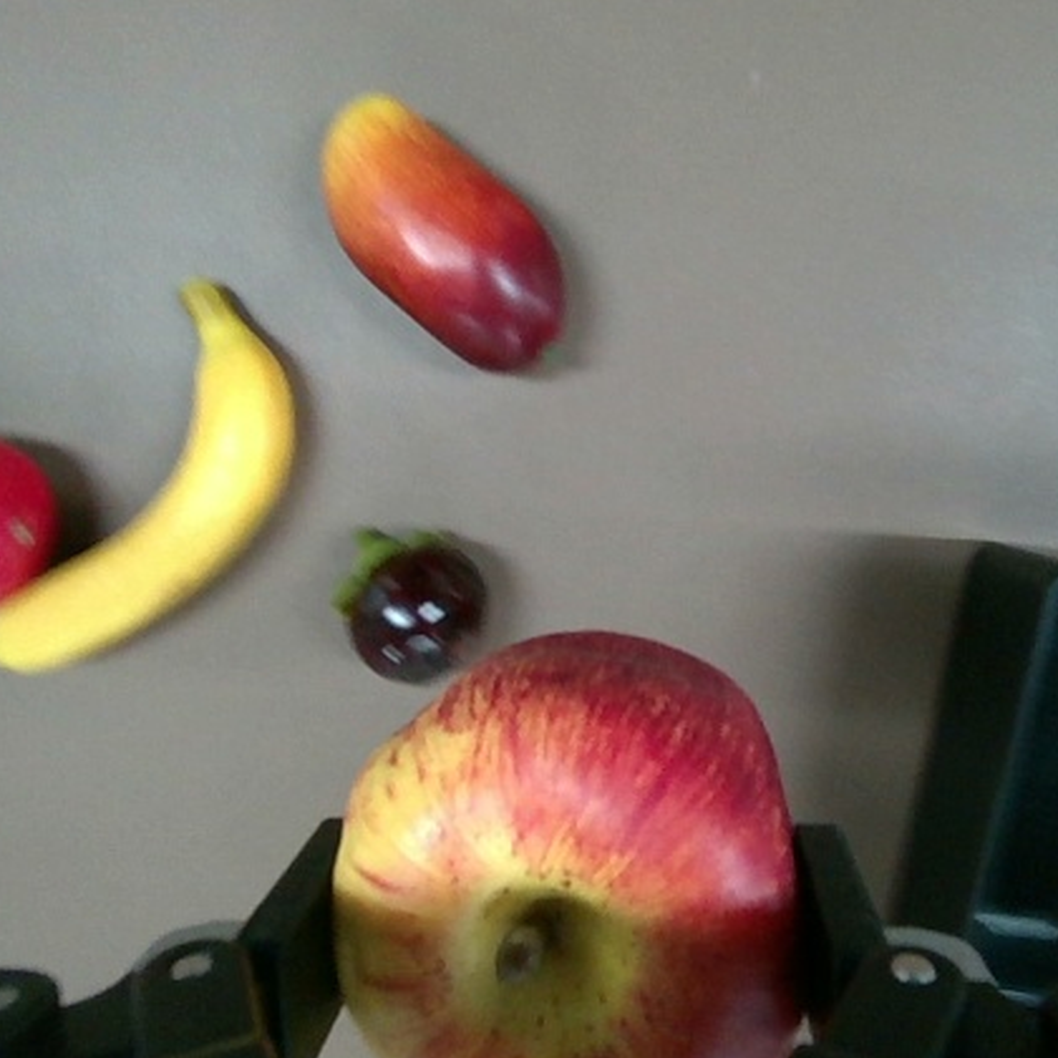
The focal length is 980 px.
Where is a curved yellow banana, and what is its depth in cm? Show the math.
Pixel: (197, 522)
Opposite edges: (65, 664), (260, 341)
Span in the image = √((260 - 65)² + (664 - 341)²) = 377 px
True span ≈ 16.4 cm
Depth = focal length × true span / span in the image = 980 × 16.4 / 377 = 42.6 cm
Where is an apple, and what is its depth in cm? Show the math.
Pixel: (568, 857)
Opposite edges: (336, 876), (794, 876)
Span in the image = 794 - 336 = 458 px
True span ≈ 6.2 cm
Depth = focal length × true span / span in the image = 980 × 6.2 / 458 = 13.3 cm
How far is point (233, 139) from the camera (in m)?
0.413
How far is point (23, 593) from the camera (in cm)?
41.0
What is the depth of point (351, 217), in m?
0.372
